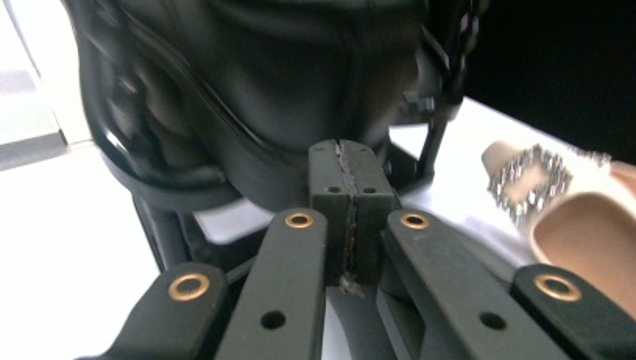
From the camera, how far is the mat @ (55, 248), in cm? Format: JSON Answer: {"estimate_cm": 25.8}
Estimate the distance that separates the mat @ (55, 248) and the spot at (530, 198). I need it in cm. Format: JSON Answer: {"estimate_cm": 36.4}
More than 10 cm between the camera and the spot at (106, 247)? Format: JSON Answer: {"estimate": true}
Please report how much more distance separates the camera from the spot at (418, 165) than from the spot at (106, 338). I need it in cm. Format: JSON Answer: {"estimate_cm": 14.3}
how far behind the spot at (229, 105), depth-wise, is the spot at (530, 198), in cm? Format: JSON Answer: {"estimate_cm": 10.2}
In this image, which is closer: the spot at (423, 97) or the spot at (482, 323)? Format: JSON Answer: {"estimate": "spot at (482, 323)"}
